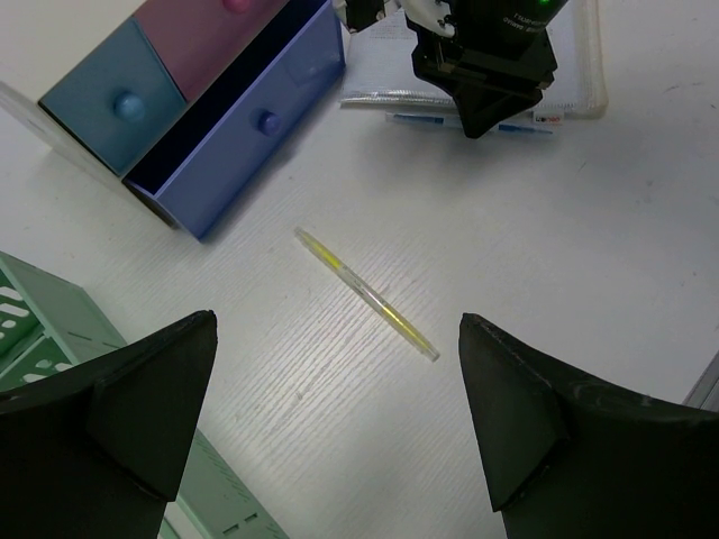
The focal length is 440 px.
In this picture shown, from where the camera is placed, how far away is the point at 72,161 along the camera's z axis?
0.413 meters

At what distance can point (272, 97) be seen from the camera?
362mm

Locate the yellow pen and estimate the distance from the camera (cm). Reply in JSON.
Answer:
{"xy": [365, 294], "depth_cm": 34.9}

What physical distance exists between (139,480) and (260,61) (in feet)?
1.180

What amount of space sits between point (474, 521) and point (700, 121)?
37.7 cm

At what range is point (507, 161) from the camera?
0.379 meters

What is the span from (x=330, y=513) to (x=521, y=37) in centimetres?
33.7

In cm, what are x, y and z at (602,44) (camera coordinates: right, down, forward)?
(23.8, -21.8, 41.3)

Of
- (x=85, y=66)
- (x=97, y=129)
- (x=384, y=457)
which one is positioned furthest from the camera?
(x=384, y=457)

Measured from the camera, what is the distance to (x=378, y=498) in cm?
29.9

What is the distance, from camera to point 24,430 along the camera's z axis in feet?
0.212

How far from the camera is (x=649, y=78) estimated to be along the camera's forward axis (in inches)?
15.56

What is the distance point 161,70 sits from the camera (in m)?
0.294

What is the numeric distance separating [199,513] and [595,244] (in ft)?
1.093

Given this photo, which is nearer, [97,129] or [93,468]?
[93,468]

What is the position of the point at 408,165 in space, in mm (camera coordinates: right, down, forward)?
(50, -95, 386)

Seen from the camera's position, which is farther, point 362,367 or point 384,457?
point 362,367

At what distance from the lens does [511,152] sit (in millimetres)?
382
